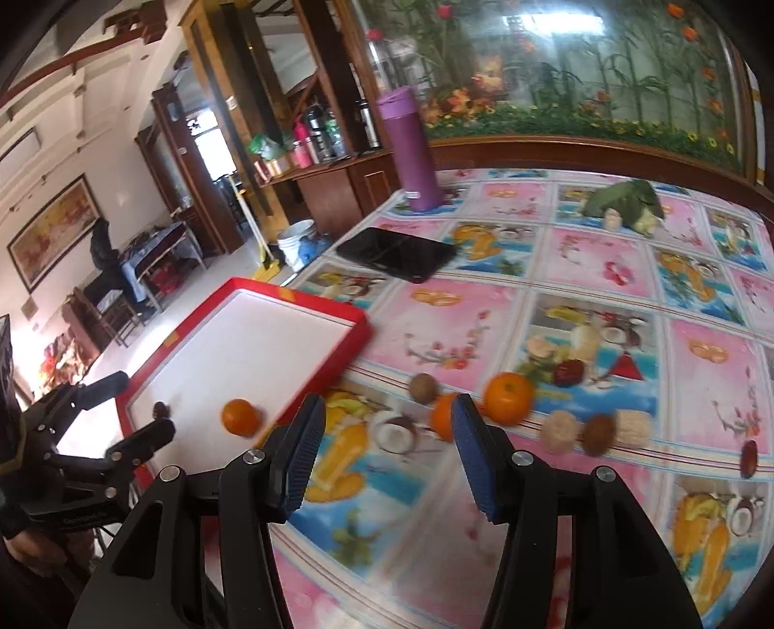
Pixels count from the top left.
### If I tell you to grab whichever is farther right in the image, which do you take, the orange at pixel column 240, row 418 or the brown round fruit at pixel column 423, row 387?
The brown round fruit

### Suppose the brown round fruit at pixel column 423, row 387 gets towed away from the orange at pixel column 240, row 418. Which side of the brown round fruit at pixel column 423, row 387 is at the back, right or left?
Left

